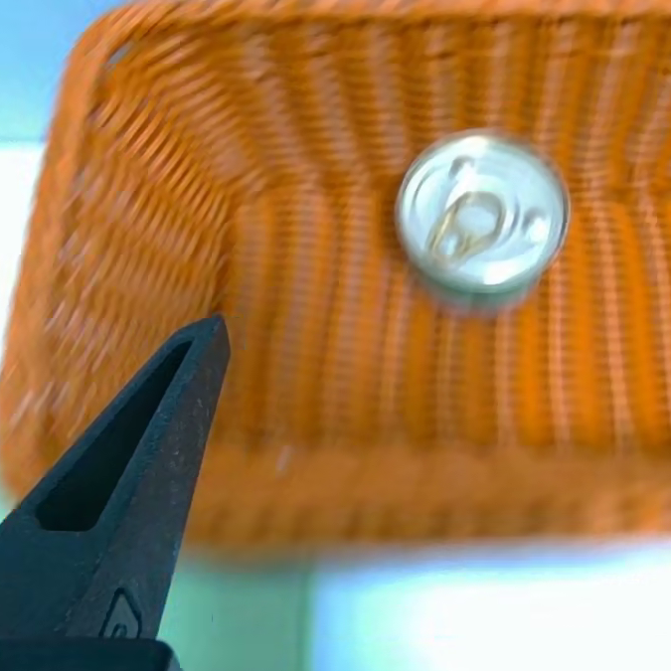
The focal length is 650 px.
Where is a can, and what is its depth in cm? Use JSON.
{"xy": [484, 200], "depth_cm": 28.0}
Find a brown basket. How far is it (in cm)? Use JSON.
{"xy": [426, 425], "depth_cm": 27.0}
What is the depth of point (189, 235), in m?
0.281
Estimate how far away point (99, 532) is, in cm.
7.2
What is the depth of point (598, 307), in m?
0.286
